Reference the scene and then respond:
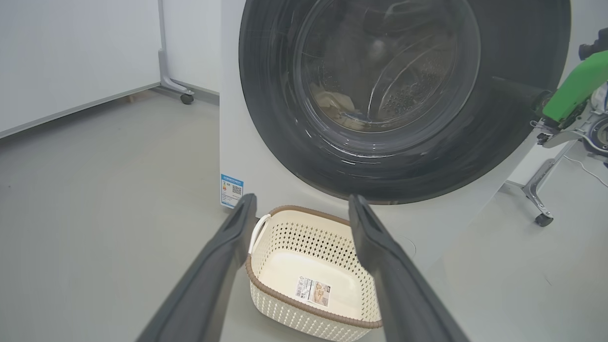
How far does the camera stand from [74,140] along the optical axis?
82.8 centimetres

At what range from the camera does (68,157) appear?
0.76 m

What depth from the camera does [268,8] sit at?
14.74 inches

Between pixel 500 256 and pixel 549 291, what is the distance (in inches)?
5.87

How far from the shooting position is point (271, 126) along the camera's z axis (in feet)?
1.55

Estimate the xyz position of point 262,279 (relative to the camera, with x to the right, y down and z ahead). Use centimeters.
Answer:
(-9.6, 24.8, 54.8)

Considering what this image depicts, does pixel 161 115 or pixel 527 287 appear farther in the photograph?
pixel 161 115

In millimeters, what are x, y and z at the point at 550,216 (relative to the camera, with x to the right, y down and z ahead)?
(996, 184, 938)

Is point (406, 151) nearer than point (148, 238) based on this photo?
Yes

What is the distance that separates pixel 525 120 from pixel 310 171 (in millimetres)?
351

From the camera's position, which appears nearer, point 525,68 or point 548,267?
point 525,68

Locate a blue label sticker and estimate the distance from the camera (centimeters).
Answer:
(232,191), 64.0 centimeters

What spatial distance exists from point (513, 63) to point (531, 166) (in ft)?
3.31

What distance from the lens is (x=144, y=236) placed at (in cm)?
58.5

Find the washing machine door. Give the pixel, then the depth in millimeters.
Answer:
(276, 108), 458 millimeters

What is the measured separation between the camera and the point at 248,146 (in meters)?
0.55

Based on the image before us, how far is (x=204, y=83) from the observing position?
3.833 ft

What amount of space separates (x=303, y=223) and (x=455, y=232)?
0.34 m

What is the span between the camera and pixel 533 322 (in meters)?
0.59

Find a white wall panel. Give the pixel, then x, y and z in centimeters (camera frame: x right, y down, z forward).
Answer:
(60, 53), at (-81.1, -39.1, 73.2)

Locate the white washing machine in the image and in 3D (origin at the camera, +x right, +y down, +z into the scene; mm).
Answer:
(262, 162), at (-98, -19, 560)
